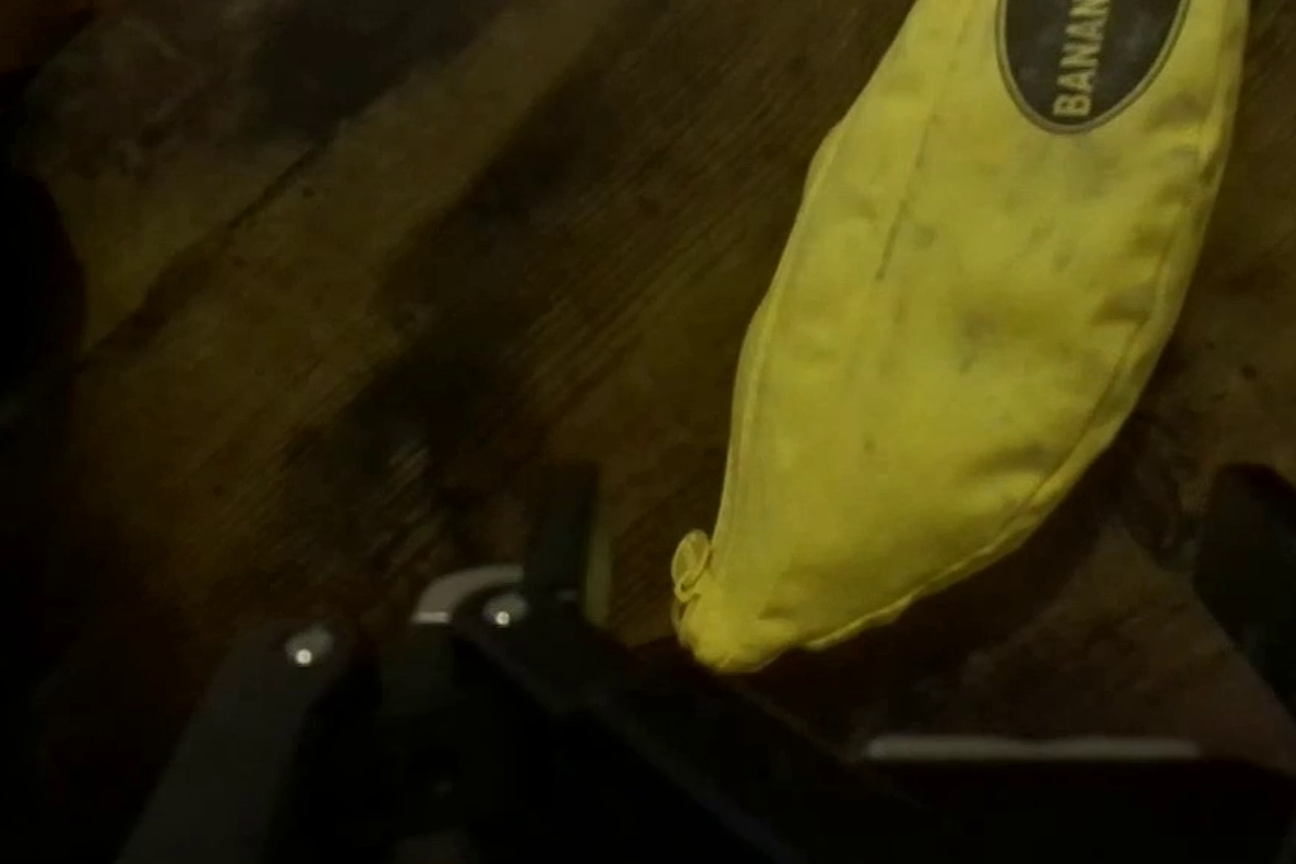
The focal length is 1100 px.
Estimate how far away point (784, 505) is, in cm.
22.3
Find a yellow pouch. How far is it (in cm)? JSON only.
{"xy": [965, 324], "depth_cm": 20.9}
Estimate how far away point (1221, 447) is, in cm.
27.1
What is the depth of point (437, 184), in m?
0.249
